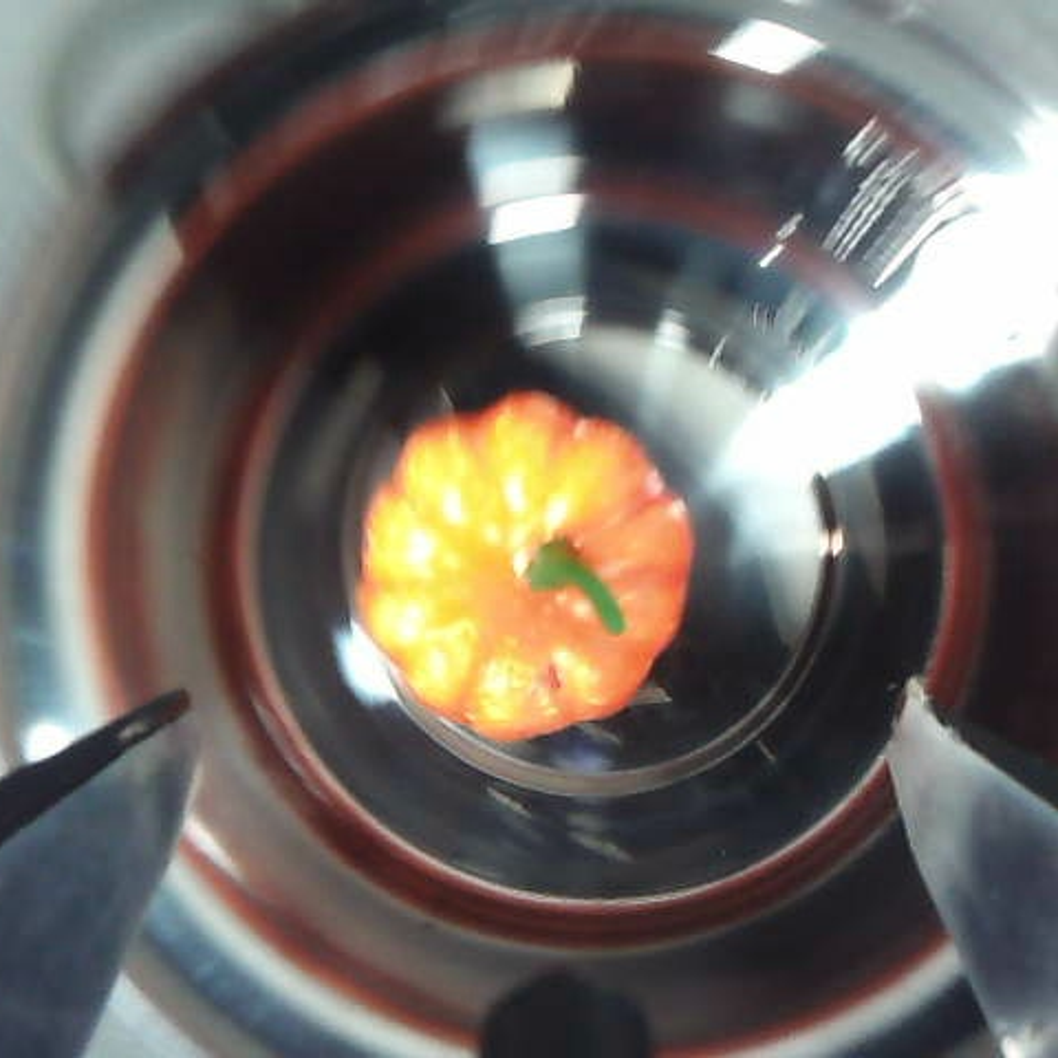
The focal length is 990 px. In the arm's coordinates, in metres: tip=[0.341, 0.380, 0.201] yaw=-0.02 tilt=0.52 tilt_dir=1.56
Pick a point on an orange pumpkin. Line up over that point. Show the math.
Orange pumpkin: pixel (521, 565)
Going straight down, the gripper lands at: (545, 702)
Offset right in the image ≈ -0.006 m
Offset up in the image ≈ 0.029 m
Image right, in the arm's axes = (cos(yaw), sin(yaw)) = (cos(-0.02), sin(-0.02)) = (1.000, -0.020)
Image up, in the arm's axes = (-sin(yaw), cos(yaw)) = (0.020, 1.000)
Move = offset right * image right + offset up * image up = -0.006 * (1.000, -0.020) + 0.029 * (0.020, 1.000) = (-0.005, 0.029) m
New position = tip + move = (0.341, 0.380) + (-0.005, 0.029) = (0.336, 0.409) m
Distance to move = sqrt((-0.005)^2 + 0.029^2) = 0.029 m
Lined up before moving (within 0.02 m)? 0.029 >= 0.02, so no
